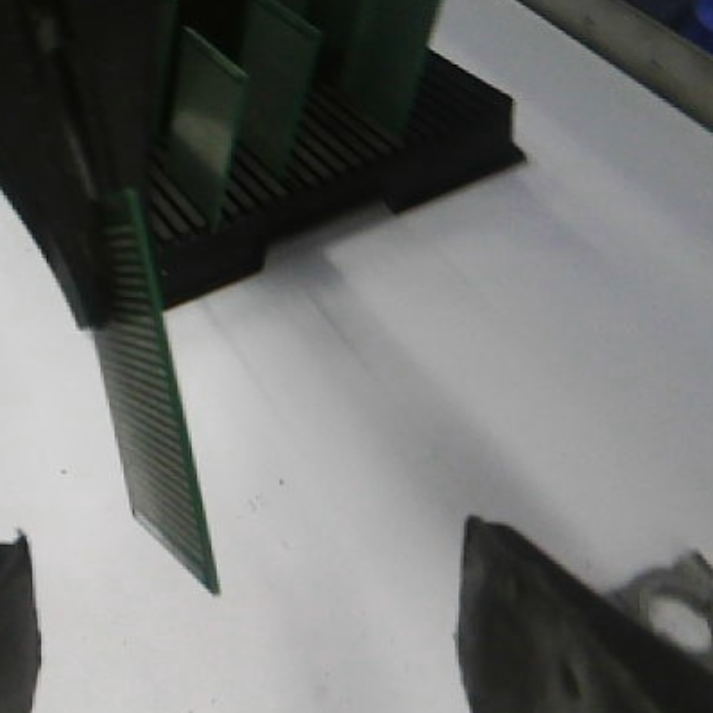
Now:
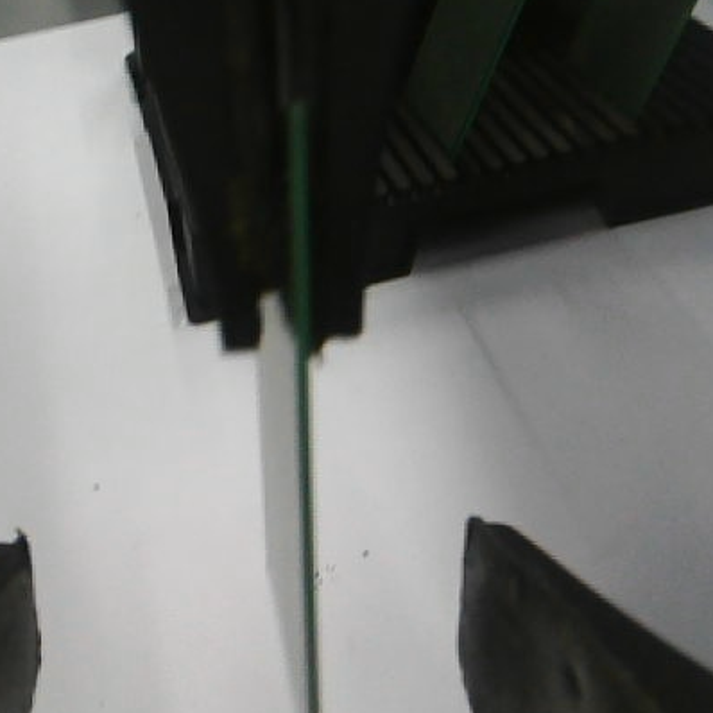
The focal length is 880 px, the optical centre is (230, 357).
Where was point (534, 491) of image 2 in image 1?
[385, 415]
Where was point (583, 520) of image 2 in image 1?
[420, 428]
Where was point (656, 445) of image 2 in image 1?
[457, 367]
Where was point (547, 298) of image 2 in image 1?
[364, 274]
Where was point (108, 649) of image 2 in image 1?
[111, 589]
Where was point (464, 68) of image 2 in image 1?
[278, 109]
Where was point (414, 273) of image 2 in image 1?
[267, 268]
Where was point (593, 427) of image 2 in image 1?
[414, 363]
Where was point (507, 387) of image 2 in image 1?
[351, 345]
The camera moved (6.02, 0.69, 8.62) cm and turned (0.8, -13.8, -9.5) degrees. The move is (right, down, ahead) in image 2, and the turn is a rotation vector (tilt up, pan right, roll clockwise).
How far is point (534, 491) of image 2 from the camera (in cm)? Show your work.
Match in image 1: (385, 415)
Lens distortion: small
Corrected for the turn = (385, 415) rotated by (-0.8, 13.8, 9.5) degrees = (603, 477)
Parallax in x = 603 - 534 = 69 px
Pixels from centre = 603 - 230 = 373 px
Depth = (focal length * move right - pixels from centre * move ahead) / parallax = (880 * 6.02 - 373 * 8.62) / 69 = (5297.6 - 3215.26) / 69 = 2082.34 / 69 = 30.2 cm
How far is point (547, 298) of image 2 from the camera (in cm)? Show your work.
Match in image 1: (364, 274)
Lens distortion: small
Corrected for the turn = (364, 274) rotated by (-0.8, 13.8, 9.5) degrees = (605, 324)
Parallax in x = 605 - 547 = 58 px
Pixels from centre = 605 - 230 = 375 px
Depth = (focal length * move right - pixels from centre * move ahead) / parallax = (880 * 6.02 - 375 * 8.62) / 58 = (5297.6 - 3232.5) / 58 = 2065.1 / 58 = 35.6 cm
